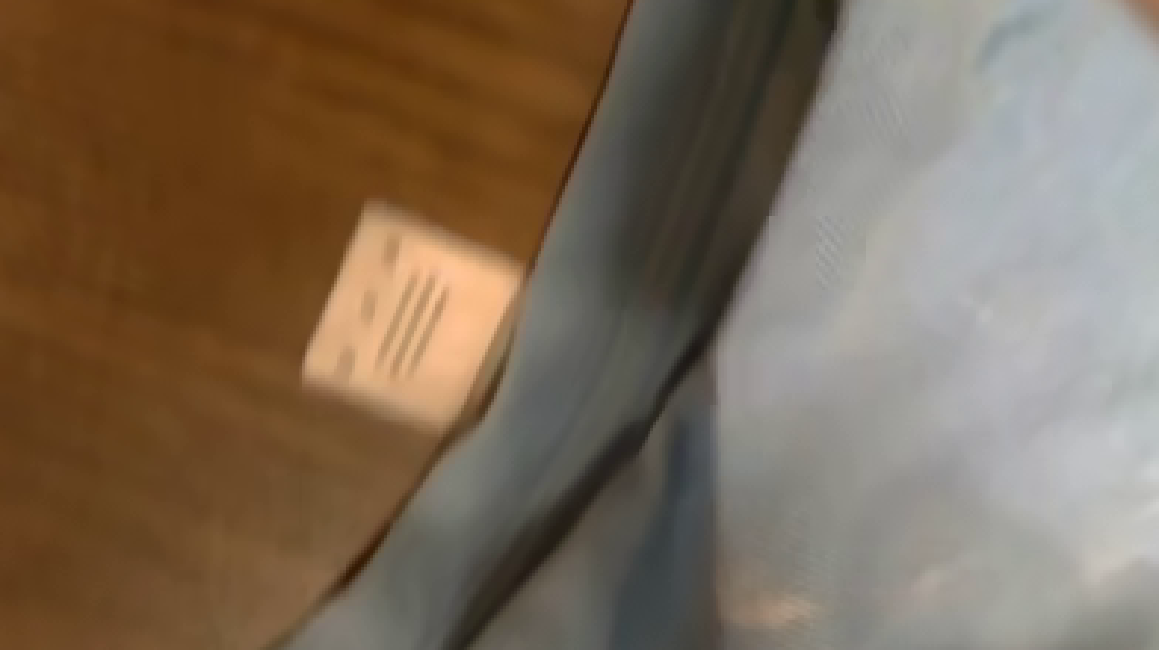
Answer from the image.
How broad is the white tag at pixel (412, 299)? 0.023 m.
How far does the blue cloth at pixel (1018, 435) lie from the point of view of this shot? 0.150 m.
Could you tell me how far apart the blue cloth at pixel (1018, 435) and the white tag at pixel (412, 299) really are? 0.093 m.
